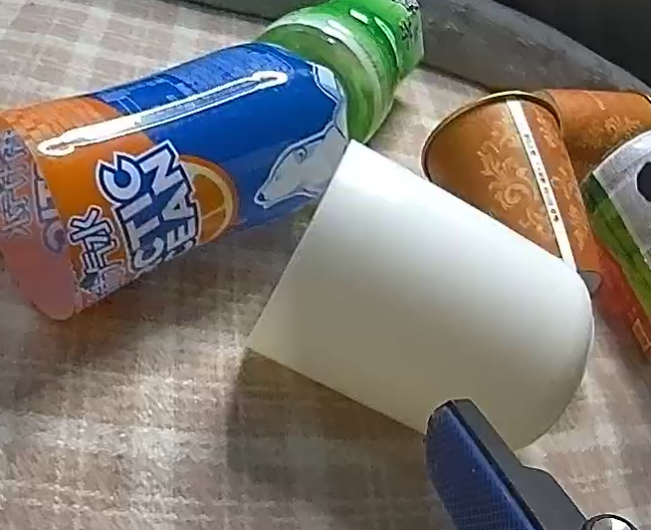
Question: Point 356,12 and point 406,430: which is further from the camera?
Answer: Point 356,12

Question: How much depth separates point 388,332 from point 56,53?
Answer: 9.1 cm

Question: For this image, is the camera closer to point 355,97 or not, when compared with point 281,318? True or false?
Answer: False

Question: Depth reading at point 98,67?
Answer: 26.1 cm

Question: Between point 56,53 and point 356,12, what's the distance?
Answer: 14.3 cm

